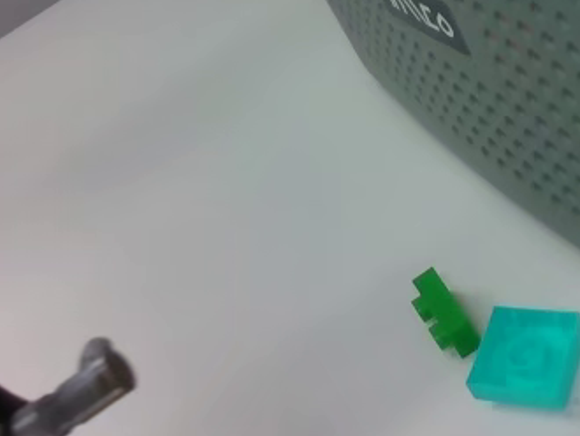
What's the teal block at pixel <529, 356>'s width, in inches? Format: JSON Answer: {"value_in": 1.3}
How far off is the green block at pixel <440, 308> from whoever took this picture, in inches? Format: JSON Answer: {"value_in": 14.8}
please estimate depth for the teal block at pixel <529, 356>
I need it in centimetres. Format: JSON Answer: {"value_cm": 35.1}
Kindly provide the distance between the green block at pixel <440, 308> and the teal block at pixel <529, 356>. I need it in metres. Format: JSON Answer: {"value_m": 0.039}
